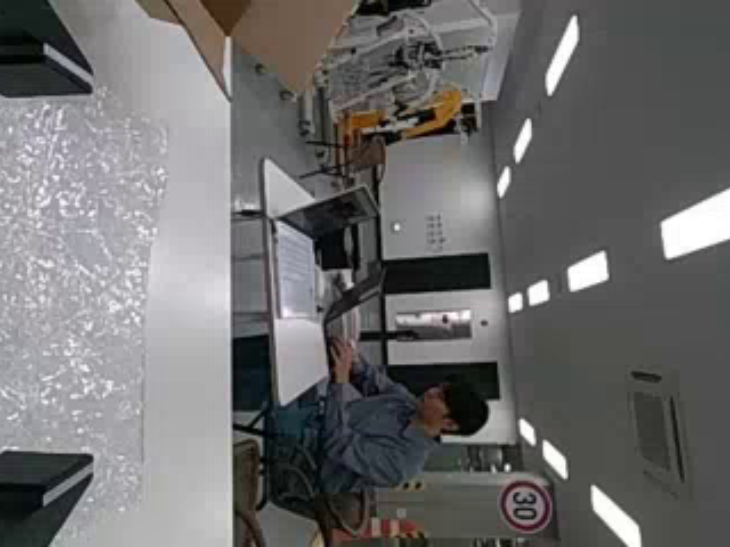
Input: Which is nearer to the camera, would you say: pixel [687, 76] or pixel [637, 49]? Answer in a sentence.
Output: Between pixel [687, 76] and pixel [637, 49], the one more in the foreground is pixel [687, 76].
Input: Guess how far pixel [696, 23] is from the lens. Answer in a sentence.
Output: From the look of it, pixel [696, 23] is 3.06 meters from the camera.
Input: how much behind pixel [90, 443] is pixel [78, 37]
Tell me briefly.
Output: Relative to pixel [90, 443], pixel [78, 37] is further back by 0.05 meters.
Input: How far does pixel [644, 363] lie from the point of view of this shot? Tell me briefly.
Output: The distance between the lens and pixel [644, 363] is 3.84 meters.
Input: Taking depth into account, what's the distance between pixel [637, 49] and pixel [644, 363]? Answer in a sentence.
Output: In the real scene, pixel [637, 49] and pixel [644, 363] are separated by 2.33 meters, point to point.
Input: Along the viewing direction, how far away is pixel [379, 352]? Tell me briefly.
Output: Pixel [379, 352] sits 7.61 meters from the camera.
